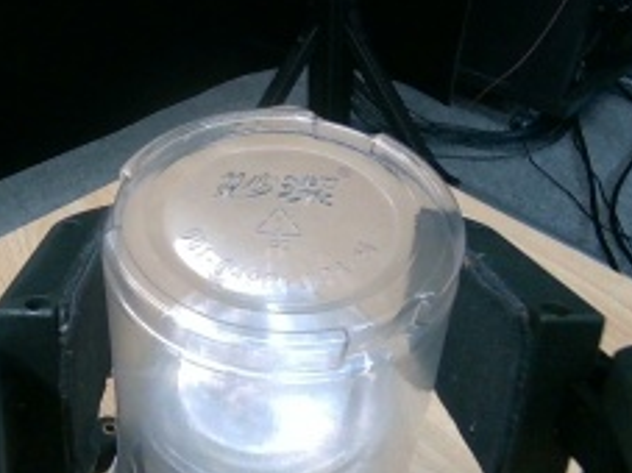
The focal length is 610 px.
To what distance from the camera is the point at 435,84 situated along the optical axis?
1.442 metres

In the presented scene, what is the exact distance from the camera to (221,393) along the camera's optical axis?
7.5 centimetres

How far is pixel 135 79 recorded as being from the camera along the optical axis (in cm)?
128.0

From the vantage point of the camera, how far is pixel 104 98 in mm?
1250

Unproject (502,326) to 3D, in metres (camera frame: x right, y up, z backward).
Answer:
(0.023, -0.011, -0.082)

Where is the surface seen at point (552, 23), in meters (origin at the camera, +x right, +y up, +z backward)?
(0.475, 0.439, -1.339)

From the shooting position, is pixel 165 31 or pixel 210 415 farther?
pixel 165 31

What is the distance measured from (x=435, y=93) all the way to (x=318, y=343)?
1.453 metres

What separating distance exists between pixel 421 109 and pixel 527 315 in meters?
1.633

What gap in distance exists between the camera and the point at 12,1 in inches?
39.34

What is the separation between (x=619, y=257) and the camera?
1.310m

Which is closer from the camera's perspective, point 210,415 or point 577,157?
point 210,415

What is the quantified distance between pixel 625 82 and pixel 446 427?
5.729 ft

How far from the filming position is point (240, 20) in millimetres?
1391

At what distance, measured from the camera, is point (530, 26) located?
133.5 cm

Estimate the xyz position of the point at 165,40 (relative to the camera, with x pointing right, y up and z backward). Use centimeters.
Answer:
(-32.8, 42.9, -127.9)

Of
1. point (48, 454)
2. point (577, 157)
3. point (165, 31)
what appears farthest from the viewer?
point (577, 157)

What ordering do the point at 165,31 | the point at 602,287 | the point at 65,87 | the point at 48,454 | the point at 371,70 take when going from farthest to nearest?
the point at 371,70 > the point at 165,31 > the point at 65,87 > the point at 602,287 > the point at 48,454

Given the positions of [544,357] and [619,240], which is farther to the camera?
[619,240]

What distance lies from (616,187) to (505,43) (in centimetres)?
41.1

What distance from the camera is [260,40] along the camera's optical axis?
1463 mm

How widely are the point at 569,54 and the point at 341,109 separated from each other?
0.509 meters

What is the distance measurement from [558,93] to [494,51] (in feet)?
0.718
